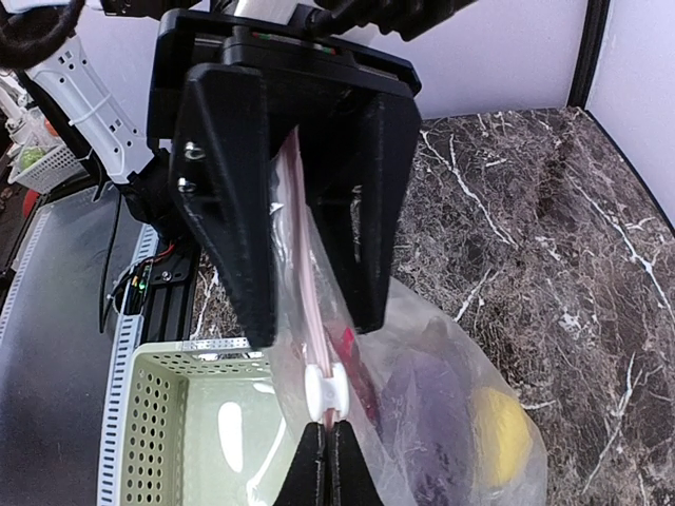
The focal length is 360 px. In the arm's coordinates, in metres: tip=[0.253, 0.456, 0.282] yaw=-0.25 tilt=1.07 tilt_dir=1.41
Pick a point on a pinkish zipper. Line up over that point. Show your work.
Pinkish zipper: at (308, 285)
Where the gripper would land: (375, 464)
Offset right in the picture ≈ -0.002 m
Offset up in the picture ≈ 0.041 m
Picture right, in the arm's axes = (cos(yaw), sin(yaw)) = (cos(-0.25), sin(-0.25)) = (0.969, -0.247)
Picture up, in the arm's axes = (-sin(yaw), cos(yaw)) = (0.247, 0.969)
Move = offset right × picture right + offset up × picture up = -0.002 × (0.969, -0.247) + 0.041 × (0.247, 0.969) = (0.008, 0.040) m
Goal = tip + move = (0.253, 0.456) + (0.008, 0.040) = (0.261, 0.496) m
Length of the move = √(0.008² + 0.040²) = 0.041 m
Already lined up (within 0.02 m)? 0.041 ≥ 0.02, so no
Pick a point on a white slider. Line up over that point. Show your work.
White slider: at (327, 388)
Where the gripper would land: (375, 464)
Offset right in the picture ≈ 0.002 m
Offset up in the picture ≈ 0.012 m
Picture right, in the arm's axes = (cos(yaw), sin(yaw)) = (cos(-0.25), sin(-0.25)) = (0.969, -0.247)
Picture up, in the arm's axes = (-sin(yaw), cos(yaw)) = (0.247, 0.969)
Move = offset right × picture right + offset up × picture up = 0.002 × (0.969, -0.247) + 0.012 × (0.247, 0.969) = (0.005, 0.011) m
Goal = tip + move = (0.253, 0.456) + (0.005, 0.011) = (0.258, 0.467) m
Length of the move = √(0.005² + 0.011²) = 0.012 m
Already lined up (within 0.02 m)? 0.012 < 0.02, so yes
